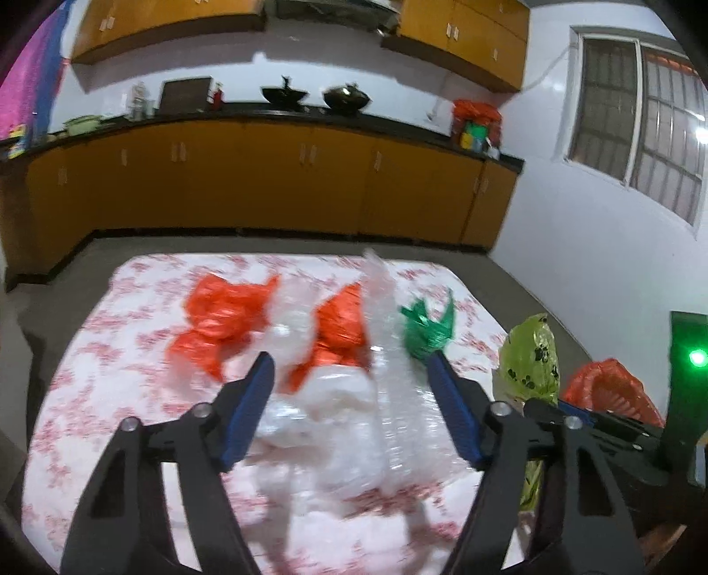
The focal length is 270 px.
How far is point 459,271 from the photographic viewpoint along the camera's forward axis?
1.672 m

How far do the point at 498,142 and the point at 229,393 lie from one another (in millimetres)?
2444

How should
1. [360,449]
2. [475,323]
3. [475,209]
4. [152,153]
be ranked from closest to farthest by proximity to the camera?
[360,449]
[475,323]
[152,153]
[475,209]

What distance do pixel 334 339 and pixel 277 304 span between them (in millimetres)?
68

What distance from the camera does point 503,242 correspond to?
74.63 inches

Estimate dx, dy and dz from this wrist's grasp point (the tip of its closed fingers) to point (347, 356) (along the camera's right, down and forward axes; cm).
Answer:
(-0.4, 2.4, 10.3)

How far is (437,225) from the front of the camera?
1.784m

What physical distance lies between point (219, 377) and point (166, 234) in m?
1.700

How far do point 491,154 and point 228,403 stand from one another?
2.283 metres

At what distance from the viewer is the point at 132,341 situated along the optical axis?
20.8cm

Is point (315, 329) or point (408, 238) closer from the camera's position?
point (315, 329)

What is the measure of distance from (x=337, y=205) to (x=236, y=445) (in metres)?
1.600

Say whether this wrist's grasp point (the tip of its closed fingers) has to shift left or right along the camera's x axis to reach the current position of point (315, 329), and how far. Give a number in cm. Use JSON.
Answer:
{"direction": "left", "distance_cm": 3.0}

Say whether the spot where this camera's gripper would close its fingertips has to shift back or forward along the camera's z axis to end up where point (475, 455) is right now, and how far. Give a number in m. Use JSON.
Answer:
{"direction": "back", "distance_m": 0.071}

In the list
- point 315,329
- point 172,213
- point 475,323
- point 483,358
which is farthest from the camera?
point 172,213

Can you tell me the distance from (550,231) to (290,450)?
193.3 centimetres

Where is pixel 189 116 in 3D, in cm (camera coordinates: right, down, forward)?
(-88.8, -94.2, 106.0)

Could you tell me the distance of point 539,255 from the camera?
61.01 inches

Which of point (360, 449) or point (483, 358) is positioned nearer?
point (360, 449)

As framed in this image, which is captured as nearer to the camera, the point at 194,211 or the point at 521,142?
the point at 194,211

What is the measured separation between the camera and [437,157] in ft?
4.923

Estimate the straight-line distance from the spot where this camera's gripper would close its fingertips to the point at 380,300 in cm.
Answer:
8.0

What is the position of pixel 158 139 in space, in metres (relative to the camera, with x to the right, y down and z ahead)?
(-1.093, -0.845, 1.059)

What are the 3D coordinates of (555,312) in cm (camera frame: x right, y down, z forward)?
(132.6, 15.2, 141.0)

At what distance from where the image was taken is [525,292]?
1.647 m

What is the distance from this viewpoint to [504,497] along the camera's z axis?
0.040 meters

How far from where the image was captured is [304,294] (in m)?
0.261
